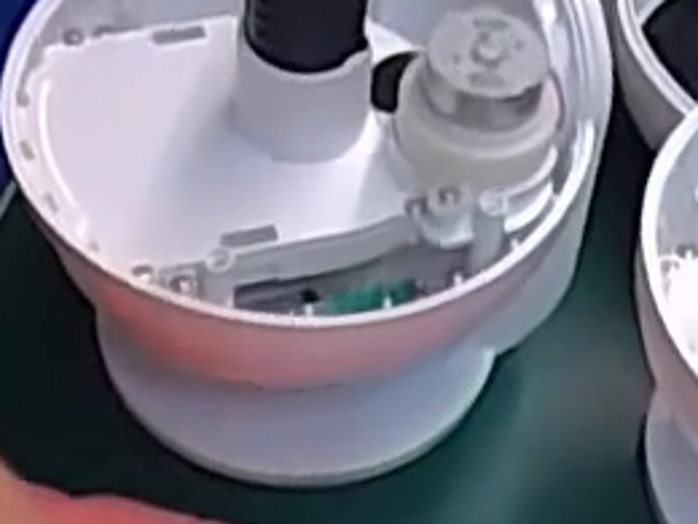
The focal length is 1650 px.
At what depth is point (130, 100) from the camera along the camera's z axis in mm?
354

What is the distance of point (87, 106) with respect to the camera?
1.166 feet

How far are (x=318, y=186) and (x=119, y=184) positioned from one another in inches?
1.70

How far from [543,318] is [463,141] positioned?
79mm

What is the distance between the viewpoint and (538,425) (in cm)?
38.8

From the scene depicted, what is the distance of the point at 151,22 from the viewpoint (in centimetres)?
35.9

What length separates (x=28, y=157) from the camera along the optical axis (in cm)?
32.8

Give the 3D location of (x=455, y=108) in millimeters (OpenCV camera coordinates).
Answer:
(20, -29, 314)

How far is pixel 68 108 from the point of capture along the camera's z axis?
1.162 ft

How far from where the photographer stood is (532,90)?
1.024 feet

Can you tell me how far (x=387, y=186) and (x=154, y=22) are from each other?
69 millimetres

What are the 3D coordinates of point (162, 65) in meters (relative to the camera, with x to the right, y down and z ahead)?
(-0.040, -0.042, 0.357)

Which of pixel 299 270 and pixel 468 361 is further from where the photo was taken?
pixel 468 361

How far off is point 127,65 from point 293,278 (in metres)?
0.065

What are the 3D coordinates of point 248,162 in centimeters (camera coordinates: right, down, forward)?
(-2.0, -2.0, 33.6)

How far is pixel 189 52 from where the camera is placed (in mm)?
356

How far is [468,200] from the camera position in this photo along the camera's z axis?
0.321 metres

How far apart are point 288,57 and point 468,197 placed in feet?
0.145

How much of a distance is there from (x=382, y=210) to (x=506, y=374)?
3.05 inches
